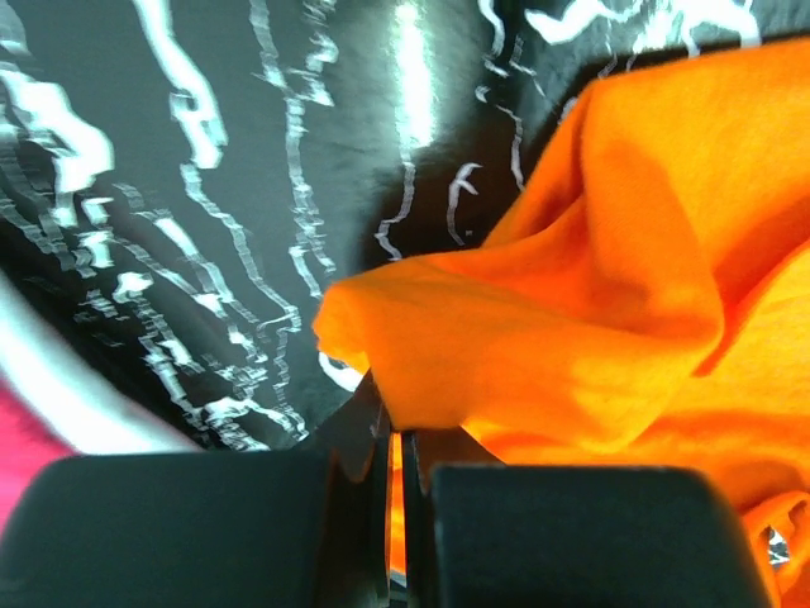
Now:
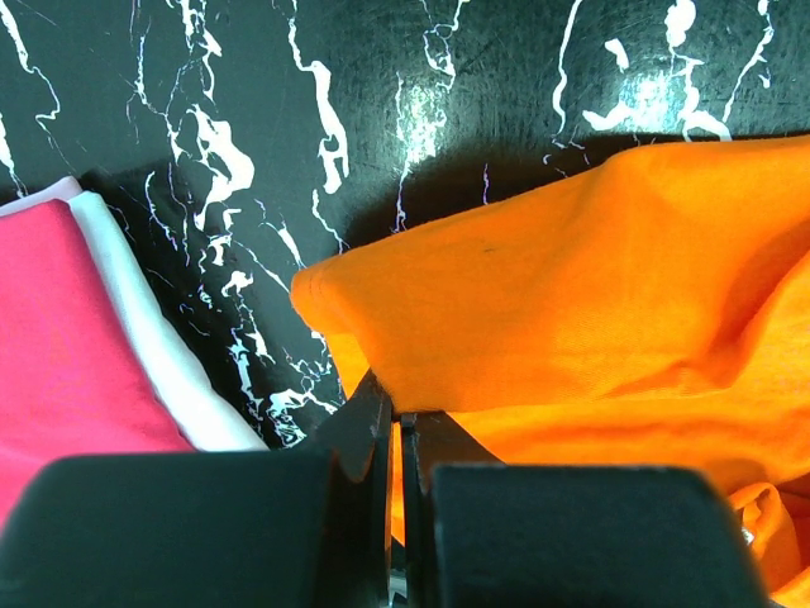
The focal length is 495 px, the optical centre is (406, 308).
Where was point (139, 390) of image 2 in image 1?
[23, 432]
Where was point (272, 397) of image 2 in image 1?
[210, 406]
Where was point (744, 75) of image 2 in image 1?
out of view
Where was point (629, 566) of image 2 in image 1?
on the gripper
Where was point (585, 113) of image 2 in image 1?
[528, 15]
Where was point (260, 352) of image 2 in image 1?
[180, 361]
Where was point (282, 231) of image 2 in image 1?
[164, 220]
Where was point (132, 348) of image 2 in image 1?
[4, 384]
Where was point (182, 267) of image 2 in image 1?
[61, 273]
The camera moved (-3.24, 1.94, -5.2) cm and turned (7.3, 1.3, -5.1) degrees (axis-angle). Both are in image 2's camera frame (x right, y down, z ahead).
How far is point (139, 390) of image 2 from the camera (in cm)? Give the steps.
Match in image 1: (23, 432)
Lens distortion: small
Without the rotation = (23, 432) rotated by (-7.3, -1.3, 5.1) degrees = (-23, 467)
Parallax in x = -23 − 139 = -162 px
Pixels from centre = -23 − 406 = -429 px
Depth = (focal length × move right − pixels from centre × move ahead) ÷ parallax = (495 × (-3.24) − (-429) × (-5.2)) ÷ (-162) = (-1603.8 − 2230.8) ÷ (-162) = -3834.6 ÷ (-162) = 23.7 cm
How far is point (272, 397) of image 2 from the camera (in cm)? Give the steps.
Match in image 1: (210, 406)
Lens distortion: small
Without the rotation = (210, 406) rotated by (-7.3, -1.3, 5.1) degrees = (179, 455)
Parallax in x = 179 − 272 = -93 px
Pixels from centre = 179 − 406 = -227 px
Depth = (focal length × move right − pixels from centre × move ahead) ÷ parallax = (495 × (-3.24) − (-227) × (-5.2)) ÷ (-93) = (-1603.8 − 1180.4) ÷ (-93) = -2784.2 ÷ (-93) = 29.9 cm
